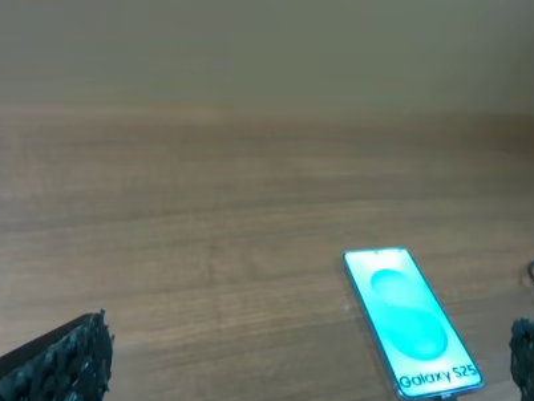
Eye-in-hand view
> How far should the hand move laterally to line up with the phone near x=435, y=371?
right: 8.7 cm
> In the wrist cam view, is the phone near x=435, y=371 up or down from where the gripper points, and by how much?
down: 19.4 cm
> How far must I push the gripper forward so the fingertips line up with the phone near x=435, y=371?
15.8 cm
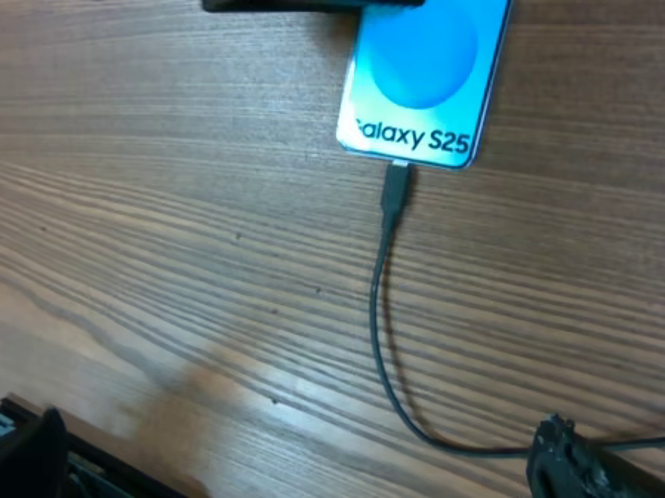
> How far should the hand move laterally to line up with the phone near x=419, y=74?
right: 5.8 cm
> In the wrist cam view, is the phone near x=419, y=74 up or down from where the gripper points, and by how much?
up: 5.9 cm
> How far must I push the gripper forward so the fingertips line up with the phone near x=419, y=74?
17.9 cm
